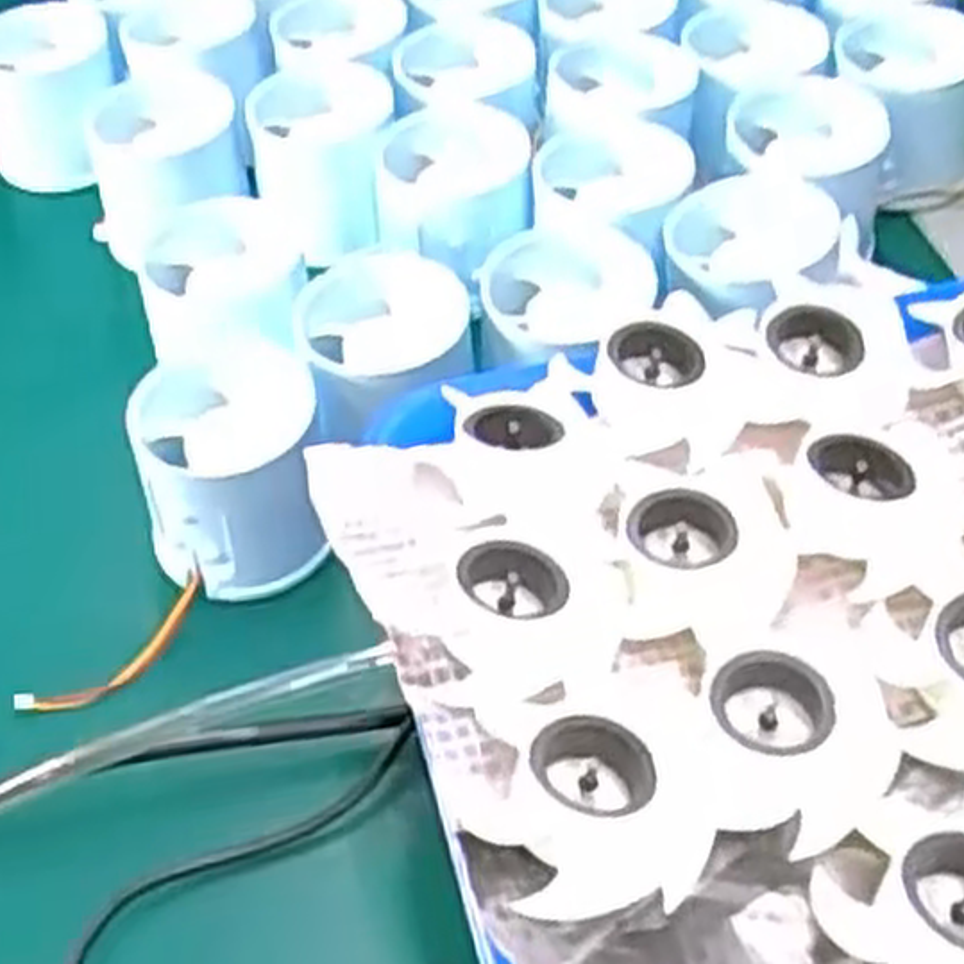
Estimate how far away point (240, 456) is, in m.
0.38
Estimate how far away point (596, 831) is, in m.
0.24
